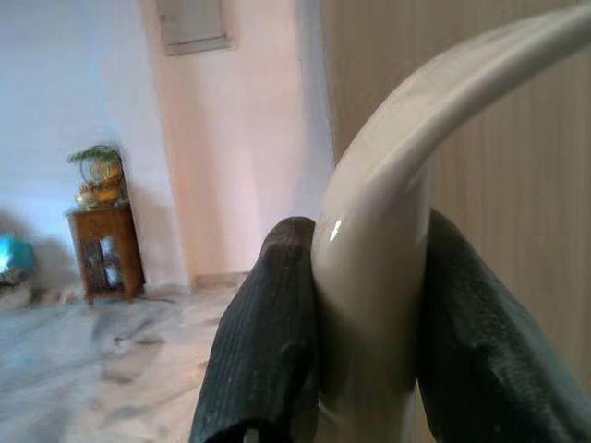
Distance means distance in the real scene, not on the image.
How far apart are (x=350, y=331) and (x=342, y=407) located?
19mm

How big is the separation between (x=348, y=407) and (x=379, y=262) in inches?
1.31

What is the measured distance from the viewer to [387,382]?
70 millimetres

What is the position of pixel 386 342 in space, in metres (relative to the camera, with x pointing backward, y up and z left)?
(-0.066, -0.023, -0.016)

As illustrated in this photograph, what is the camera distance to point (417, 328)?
67mm

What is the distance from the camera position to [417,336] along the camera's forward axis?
0.222 ft

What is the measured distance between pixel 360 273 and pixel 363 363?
19 mm

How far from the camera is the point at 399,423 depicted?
0.251 feet

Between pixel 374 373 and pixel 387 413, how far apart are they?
0.012 meters

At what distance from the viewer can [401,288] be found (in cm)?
6.3

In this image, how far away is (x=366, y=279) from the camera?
61mm

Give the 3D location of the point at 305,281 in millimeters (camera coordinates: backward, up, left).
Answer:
(-63, -11, -2)

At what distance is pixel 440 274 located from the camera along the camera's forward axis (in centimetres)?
6.2

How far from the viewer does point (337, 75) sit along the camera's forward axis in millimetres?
578

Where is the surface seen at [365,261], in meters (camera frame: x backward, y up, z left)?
(-0.060, -0.007, -0.011)

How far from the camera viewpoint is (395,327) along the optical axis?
6.5cm
